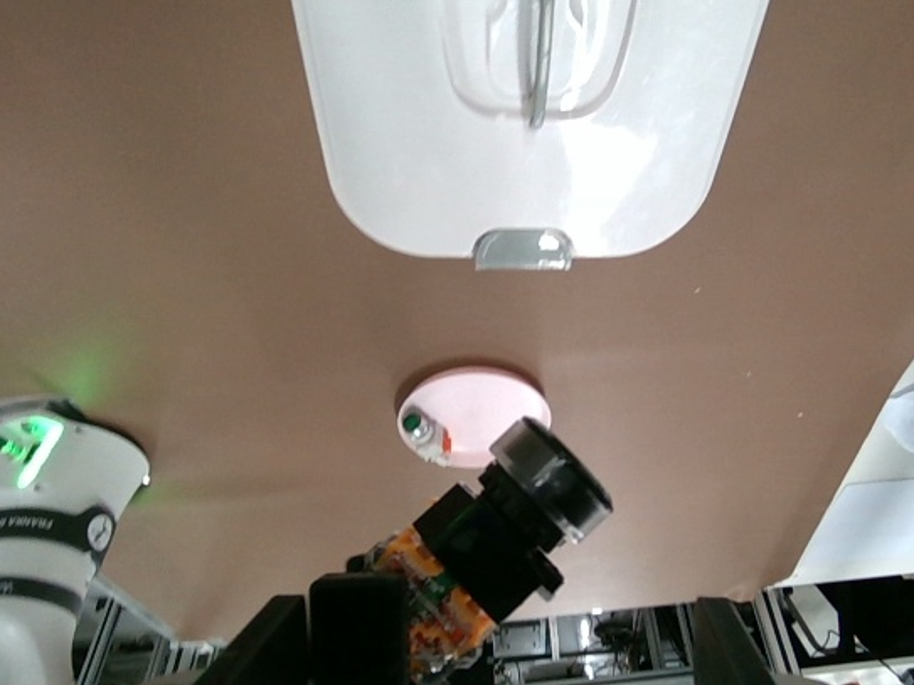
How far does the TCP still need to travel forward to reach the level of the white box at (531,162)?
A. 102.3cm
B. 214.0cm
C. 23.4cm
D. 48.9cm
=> C. 23.4cm
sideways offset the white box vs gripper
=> right 0.2cm
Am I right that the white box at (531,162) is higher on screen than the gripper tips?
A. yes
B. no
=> A. yes
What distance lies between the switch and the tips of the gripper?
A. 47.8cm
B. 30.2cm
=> B. 30.2cm
